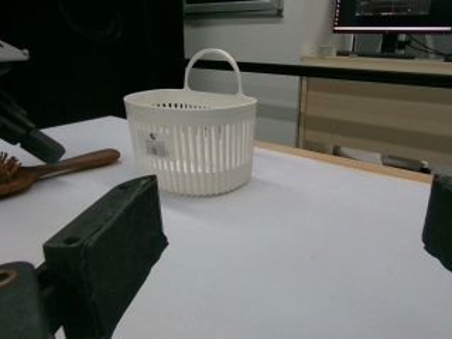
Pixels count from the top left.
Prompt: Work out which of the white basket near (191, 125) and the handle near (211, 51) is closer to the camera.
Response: The white basket

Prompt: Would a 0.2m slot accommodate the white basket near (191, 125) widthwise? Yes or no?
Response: Yes

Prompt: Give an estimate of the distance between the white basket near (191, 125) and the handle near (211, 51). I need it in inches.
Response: 5.0in

